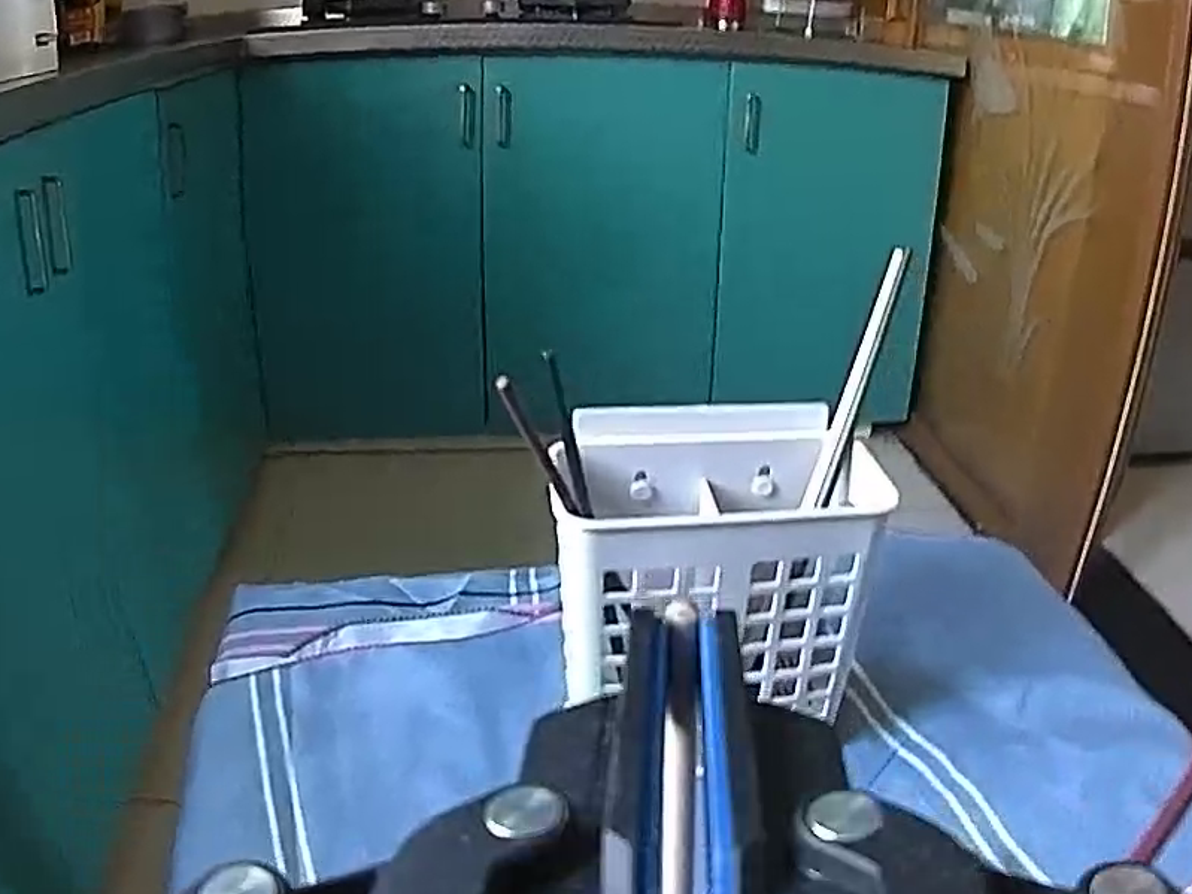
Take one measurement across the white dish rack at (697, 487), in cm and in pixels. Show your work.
True size ~ 13.7 cm
Edges: (557, 546), (871, 564)
Size in pixels = sqrt((871 - 557)**2 + (564 - 546)**2) = 315 px
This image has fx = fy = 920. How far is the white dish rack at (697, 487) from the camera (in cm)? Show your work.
Depth = focal length * true size / size in pixels = 920 * 13.7 / 315 = 40.0 cm
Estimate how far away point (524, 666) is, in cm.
49.3
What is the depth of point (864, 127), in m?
1.589
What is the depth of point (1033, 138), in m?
1.386
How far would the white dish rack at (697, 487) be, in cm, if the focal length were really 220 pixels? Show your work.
Depth = focal length * true size / size in pixels = 220 * 13.7 / 315 = 9.6 cm
